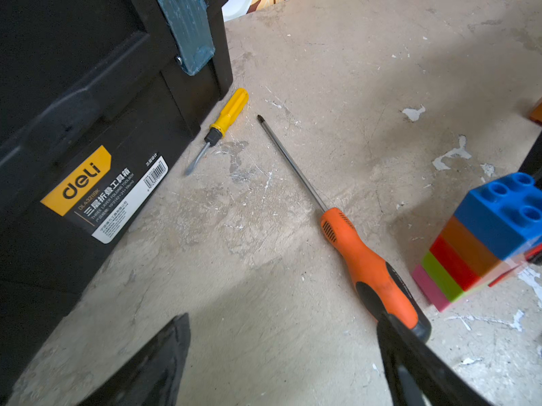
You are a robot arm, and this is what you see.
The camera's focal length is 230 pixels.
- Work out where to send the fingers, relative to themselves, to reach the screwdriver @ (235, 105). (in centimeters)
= left by 6.0, up by 5.9, forward by 22.9
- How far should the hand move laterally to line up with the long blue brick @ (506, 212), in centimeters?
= right by 10.8
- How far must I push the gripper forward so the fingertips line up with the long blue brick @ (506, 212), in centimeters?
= 3.4
